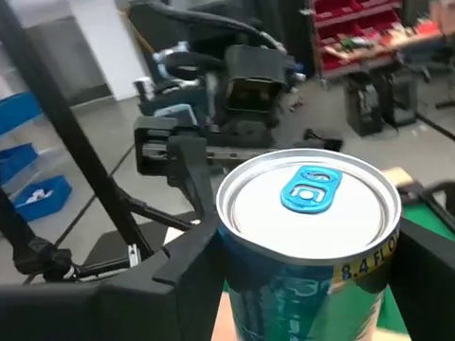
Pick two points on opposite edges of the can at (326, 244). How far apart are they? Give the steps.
Real size ≈ 4.9 cm
Edges: (224, 244), (396, 244)
Size in pixels = 396 - 224 = 172 px
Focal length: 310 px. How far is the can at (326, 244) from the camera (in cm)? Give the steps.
Distance from the camera = focal length · real size / size in pixels = 310 · 4.9 / 172 = 8.8 cm
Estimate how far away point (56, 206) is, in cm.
315.2
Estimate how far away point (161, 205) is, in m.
2.721
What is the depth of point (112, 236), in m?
2.530
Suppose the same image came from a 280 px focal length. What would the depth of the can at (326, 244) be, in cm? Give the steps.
Distance from the camera = focal length · real size / size in pixels = 280 · 4.9 / 172 = 8.0 cm
